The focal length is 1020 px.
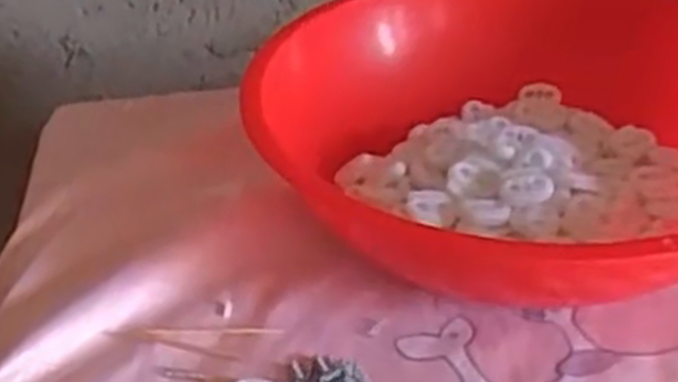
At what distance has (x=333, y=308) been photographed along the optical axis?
0.445m

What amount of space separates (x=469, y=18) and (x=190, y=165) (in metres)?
0.165

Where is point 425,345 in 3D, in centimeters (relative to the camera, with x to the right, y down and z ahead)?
(3.5, 6.4, 42.8)

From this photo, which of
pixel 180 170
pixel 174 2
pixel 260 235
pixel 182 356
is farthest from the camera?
pixel 174 2

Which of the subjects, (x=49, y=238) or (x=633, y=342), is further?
(x=49, y=238)

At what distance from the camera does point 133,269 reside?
0.462 m

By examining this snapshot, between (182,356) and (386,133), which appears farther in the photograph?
(386,133)

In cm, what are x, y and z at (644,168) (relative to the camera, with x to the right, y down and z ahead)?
(13.8, -1.0, 46.8)

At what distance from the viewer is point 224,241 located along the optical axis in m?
0.481

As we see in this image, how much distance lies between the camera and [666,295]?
0.445 meters

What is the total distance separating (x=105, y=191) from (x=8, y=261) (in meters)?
0.067

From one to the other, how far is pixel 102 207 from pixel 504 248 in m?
0.227

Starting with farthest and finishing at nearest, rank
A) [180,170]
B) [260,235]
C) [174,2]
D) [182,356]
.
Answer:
[174,2]
[180,170]
[260,235]
[182,356]

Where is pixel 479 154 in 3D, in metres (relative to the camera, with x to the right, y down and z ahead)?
(0.062, -0.017, 0.456)

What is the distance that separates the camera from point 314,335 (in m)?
0.433

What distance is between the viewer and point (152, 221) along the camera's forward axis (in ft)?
1.631

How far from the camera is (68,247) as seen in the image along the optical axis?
0.480 m

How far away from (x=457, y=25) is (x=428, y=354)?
0.183 m

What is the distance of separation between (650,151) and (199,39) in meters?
0.415

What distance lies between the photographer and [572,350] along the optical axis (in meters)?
0.423

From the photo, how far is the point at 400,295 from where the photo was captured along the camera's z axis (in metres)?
0.451

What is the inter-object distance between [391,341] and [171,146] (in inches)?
7.48

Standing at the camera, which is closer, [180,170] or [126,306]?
[126,306]
